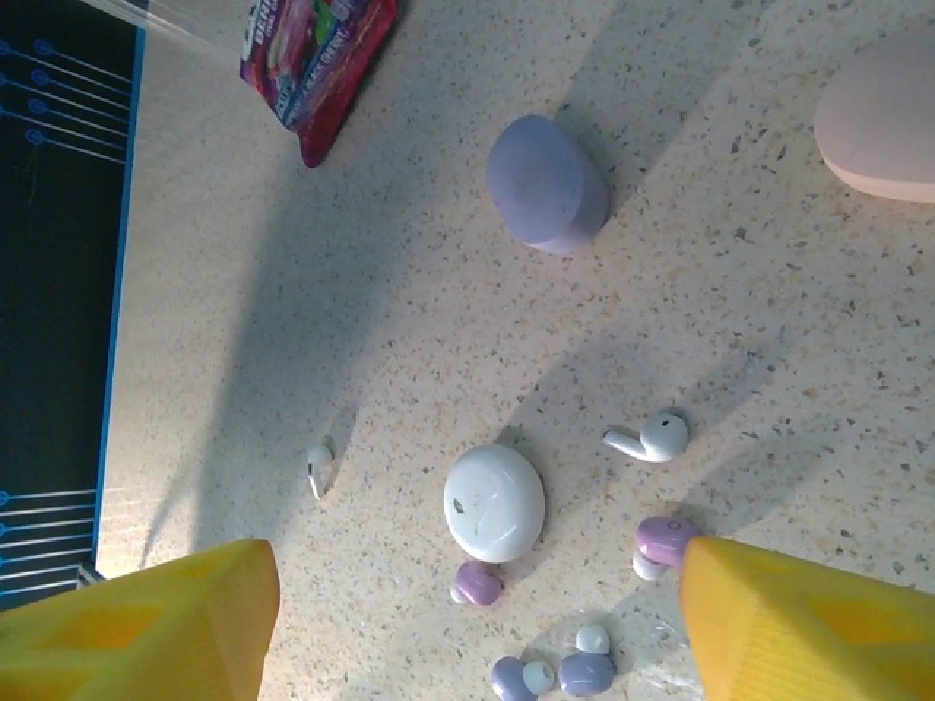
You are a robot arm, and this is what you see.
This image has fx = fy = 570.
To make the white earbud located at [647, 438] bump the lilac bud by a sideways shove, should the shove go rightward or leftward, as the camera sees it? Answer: leftward
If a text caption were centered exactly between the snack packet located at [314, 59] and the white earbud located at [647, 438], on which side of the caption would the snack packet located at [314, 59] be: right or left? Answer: left
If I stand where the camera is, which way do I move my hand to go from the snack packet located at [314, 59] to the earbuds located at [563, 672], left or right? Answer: right
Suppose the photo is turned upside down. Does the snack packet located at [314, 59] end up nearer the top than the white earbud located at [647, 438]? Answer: no
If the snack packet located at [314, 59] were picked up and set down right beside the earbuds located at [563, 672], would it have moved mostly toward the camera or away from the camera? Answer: toward the camera
